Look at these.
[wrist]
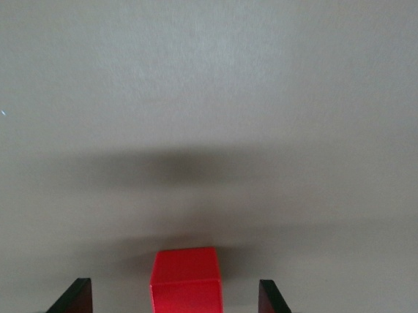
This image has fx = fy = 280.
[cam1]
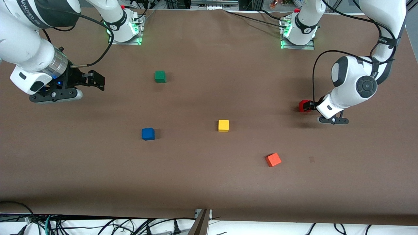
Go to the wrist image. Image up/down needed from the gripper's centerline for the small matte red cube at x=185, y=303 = down
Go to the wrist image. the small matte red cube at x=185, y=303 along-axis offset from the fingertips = 3 centimeters
